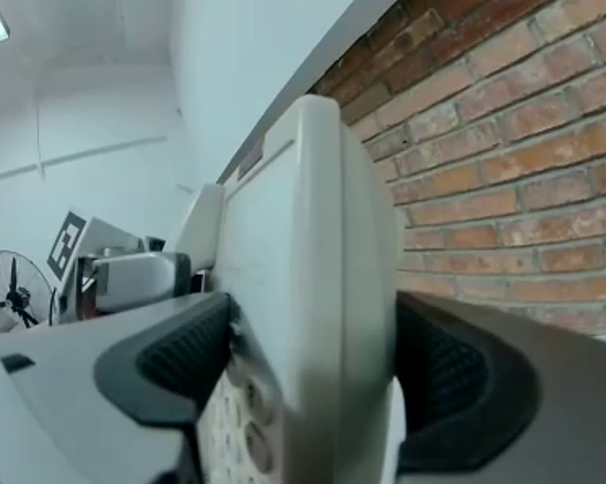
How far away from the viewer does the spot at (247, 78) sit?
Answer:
About 25.1 in.
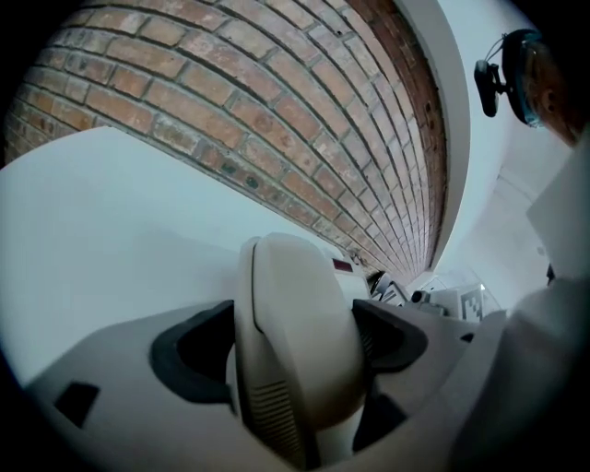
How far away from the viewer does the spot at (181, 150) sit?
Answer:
About 8.1 in.
